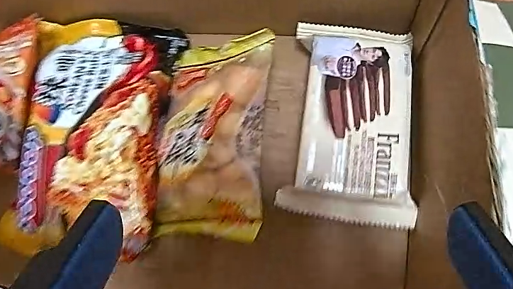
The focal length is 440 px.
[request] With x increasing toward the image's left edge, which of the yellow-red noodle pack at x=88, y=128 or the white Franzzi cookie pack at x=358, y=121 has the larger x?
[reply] the yellow-red noodle pack
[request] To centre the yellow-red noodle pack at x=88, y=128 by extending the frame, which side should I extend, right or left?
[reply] left
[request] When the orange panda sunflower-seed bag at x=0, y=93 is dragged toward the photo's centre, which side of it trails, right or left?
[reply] left
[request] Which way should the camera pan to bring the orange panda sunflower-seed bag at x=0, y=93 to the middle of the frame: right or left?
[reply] left
